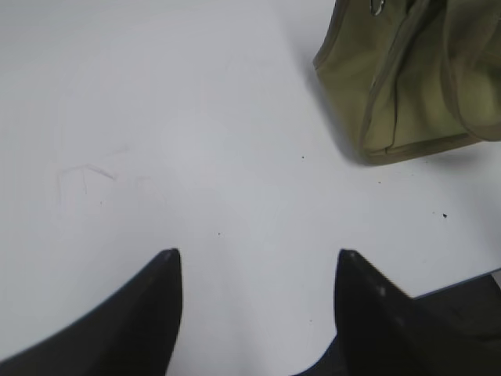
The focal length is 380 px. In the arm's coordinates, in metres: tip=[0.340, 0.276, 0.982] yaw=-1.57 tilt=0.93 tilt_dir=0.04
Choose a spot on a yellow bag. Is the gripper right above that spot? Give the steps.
Yellow bag: pixel (407, 87)
Going straight down, the gripper lands at: (266, 368)
Error right in the image ~ 0.125 m
Error up in the image ~ 0.210 m
Image right, in the arm's axes = (cos(yaw), sin(yaw)) = (cos(-1.57), sin(-1.57)) = (0.001, -1.000)
Image up, in the arm's axes = (-sin(yaw), cos(yaw)) = (1.000, 0.001)
Move = error right * image right + error up * image up = 0.125 * (0.001, -1.000) + 0.210 * (1.000, 0.001) = (0.210, -0.125) m
New position = tip + move = (0.340, 0.276) + (0.210, -0.125) = (0.550, 0.151) m
Length of the move = sqrt(0.210**2 + (-0.125)**2) = 0.244 m
Lined up (within 0.02 m)? 0.244 >= 0.02, so no
